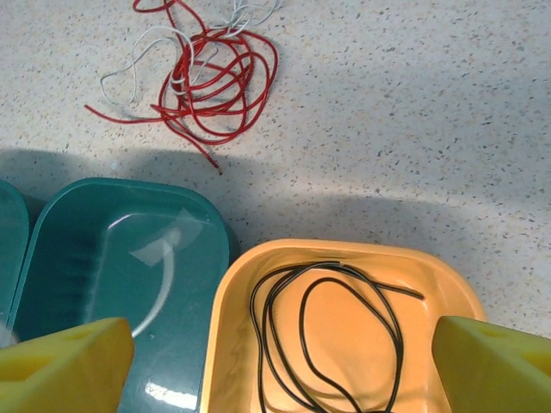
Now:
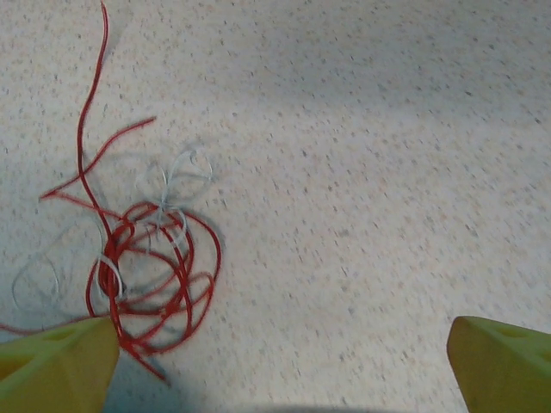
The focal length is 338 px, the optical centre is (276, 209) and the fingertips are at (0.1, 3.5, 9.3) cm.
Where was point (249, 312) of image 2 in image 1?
[297, 115]
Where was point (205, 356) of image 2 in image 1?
[254, 151]
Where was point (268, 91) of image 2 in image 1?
out of view
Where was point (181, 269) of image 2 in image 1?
[241, 77]
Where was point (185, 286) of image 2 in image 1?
[243, 92]
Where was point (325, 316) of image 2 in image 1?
[367, 118]
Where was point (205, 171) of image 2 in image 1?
[270, 2]
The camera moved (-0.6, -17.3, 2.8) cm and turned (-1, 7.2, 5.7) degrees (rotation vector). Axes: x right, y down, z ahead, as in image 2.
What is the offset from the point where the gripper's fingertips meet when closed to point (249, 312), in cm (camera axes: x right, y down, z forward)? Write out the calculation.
Same point in image 1: (297, 115)
Lens distortion: small
Without the rotation = (297, 115) rotated by (1, -7.2, -5.7) degrees = (245, 109)
Disparity in y = 109 - 312 = -203 px
Pixels from centre = 109 - 209 = -100 px
Depth = (focal length · move down - pixels from centre · move ahead) / disparity = (338 · (-17.3) - (-100) · 2.8) / (-203) = (-5847.4 - (-280)) / (-203) = -5567.4 / (-203) = 27.4 cm
Right of the camera = (x - centre x) · depth / focal length = (249 - 276) · 27.4 / 338 = -2.2 cm
Down from the camera = (y - centre y) · depth / focal length = (312 - 209) · 27.4 / 338 = 8.3 cm
From the fingertips = (right, down, depth) - fingertips = (-2.2, 8.3, 27.4) - (0.1, 3.5, 9.3) = (-2.3, 4.8, 18.1) cm
Between the fingers? no
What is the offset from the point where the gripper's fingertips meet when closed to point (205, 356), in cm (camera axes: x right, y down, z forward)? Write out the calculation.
Same point in image 1: (254, 151)
Lens distortion: small
Without the rotation = (254, 151) rotated by (1, -7.2, -5.7) degrees = (205, 149)
Disparity in y = 149 - 356 = -207 px
Pixels from centre = 149 - 209 = -60 px
Depth = (focal length · move down - pixels from centre · move ahead) / disparity = (338 · (-17.3) - (-60) · 2.8) / (-207) = (-5847.4 - (-168)) / (-207) = -5679.4 / (-207) = 27.4 cm
Right of the camera = (x - centre x) · depth / focal length = (205 - 276) · 27.4 / 338 = -5.8 cm
Down from the camera = (y - centre y) · depth / focal length = (356 - 209) · 27.4 / 338 = 11.9 cm
From the fingertips = (right, down, depth) - fingertips = (-5.8, 11.9, 27.4) - (0.1, 3.5, 9.3) = (-5.9, 8.4, 18.1) cm
Between the fingers? no
